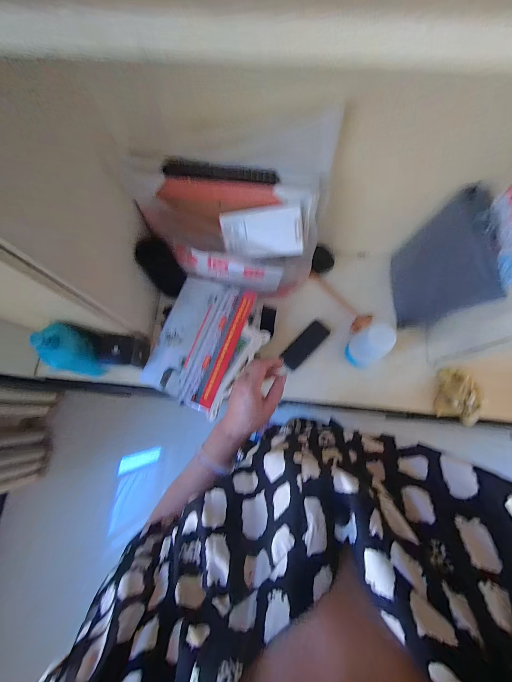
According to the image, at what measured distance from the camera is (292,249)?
1.832ft

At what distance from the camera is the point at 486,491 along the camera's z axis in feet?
0.543

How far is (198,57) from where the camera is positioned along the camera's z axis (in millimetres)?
137

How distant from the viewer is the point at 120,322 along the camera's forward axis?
623mm

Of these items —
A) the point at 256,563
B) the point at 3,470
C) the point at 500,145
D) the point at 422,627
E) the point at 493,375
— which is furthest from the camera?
the point at 3,470

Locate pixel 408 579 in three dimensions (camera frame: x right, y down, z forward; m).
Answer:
(0.081, 0.128, 0.143)

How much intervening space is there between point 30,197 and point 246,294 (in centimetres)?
42.3

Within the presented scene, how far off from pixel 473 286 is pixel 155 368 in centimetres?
73.3

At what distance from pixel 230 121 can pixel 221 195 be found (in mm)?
126

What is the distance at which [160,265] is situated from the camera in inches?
29.78

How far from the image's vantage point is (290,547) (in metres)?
0.169

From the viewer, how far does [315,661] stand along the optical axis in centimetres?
13.4

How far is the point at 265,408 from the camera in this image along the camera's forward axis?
1.314 feet

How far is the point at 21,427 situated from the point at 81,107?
1.115 m

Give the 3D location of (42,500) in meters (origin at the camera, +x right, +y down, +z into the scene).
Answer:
(-1.062, 0.793, 1.334)

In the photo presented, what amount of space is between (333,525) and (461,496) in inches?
3.43

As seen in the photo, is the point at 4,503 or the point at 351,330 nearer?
the point at 351,330

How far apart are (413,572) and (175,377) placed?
57.9 cm

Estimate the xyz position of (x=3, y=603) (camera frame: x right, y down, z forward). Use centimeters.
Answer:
(-114.3, 118.9, 121.7)

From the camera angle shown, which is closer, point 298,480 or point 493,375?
point 298,480

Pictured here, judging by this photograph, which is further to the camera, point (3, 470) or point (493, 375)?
point (3, 470)

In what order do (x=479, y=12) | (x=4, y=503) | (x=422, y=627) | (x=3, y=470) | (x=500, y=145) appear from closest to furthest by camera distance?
1. (x=422, y=627)
2. (x=479, y=12)
3. (x=500, y=145)
4. (x=3, y=470)
5. (x=4, y=503)

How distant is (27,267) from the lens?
40.6cm
